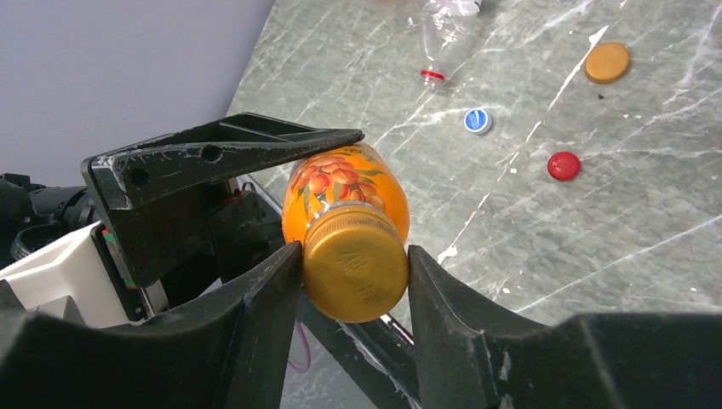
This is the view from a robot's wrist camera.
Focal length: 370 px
Q: If x runs from the photo's left edge rightward, is the red cap near (564, 165)'s x minus the bottle near (344, 216)'s x positive?
A: yes
Q: If you kept only the pixel columns with index below width / 2, would the red cap near (564, 165) still be visible?
A: no
Q: Subtracting the camera distance of the red cap near (564, 165) from that of the bottle near (344, 216), is the result positive or negative?
A: negative
Q: When rendering a z-buffer whose values increase with distance from the camera, which has the larger value, the bottle near (344, 216) or the red cap near (564, 165)?
A: the red cap
